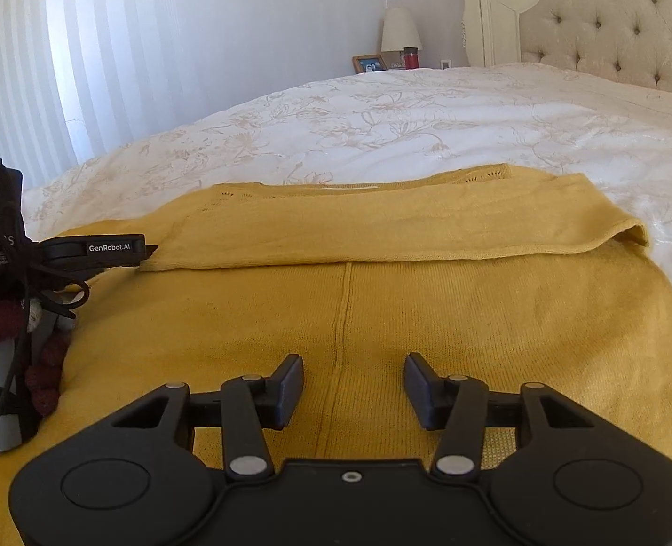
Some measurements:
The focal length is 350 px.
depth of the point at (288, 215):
286 mm
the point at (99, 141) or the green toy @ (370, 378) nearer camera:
green toy not visible
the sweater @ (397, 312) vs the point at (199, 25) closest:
the sweater @ (397, 312)
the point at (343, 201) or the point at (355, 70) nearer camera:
the point at (343, 201)
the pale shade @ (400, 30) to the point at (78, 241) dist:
1721 mm
